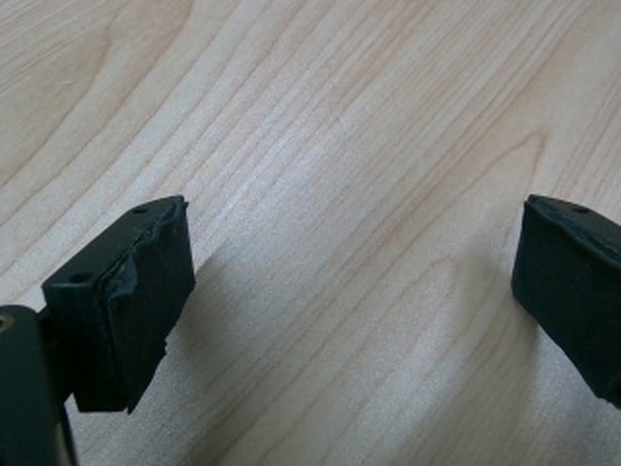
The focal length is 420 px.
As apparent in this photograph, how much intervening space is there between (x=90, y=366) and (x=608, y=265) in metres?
0.082

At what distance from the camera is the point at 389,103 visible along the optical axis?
0.403ft

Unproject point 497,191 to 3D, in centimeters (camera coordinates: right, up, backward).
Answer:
(5.0, 1.1, -11.0)

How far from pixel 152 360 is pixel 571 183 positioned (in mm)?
110

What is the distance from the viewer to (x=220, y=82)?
12.8cm

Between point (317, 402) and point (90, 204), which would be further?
point (90, 204)

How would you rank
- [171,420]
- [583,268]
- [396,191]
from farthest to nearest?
1. [396,191]
2. [171,420]
3. [583,268]

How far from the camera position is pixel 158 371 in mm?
94

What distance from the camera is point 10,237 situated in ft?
0.355

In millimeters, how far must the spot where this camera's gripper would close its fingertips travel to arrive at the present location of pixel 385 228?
8

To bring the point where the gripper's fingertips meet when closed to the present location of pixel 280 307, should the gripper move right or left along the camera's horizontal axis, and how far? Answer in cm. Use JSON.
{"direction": "left", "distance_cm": 2.1}

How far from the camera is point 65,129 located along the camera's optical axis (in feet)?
0.400

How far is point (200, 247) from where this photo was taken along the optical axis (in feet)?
0.348

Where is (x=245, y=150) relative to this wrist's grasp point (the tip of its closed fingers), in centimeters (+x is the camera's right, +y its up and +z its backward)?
(-3.1, 2.5, -0.6)

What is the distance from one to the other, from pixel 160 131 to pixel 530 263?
0.101 meters

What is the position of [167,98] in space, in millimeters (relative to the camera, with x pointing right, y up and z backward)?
(-42, 40, -126)

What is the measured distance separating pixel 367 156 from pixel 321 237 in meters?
0.028

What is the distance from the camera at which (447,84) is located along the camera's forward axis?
126 mm

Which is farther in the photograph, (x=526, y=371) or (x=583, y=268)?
(x=526, y=371)

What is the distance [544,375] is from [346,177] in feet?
0.218

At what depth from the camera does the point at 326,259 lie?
4.09 inches

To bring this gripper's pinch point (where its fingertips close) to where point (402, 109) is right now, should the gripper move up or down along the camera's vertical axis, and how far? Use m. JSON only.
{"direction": "up", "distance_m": 0.038}

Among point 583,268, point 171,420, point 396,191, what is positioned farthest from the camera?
point 396,191

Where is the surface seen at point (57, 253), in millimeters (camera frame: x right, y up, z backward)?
(-63, -5, -106)

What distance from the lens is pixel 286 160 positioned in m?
0.116

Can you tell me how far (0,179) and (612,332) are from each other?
0.473 feet

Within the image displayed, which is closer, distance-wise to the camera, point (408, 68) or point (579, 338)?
point (579, 338)
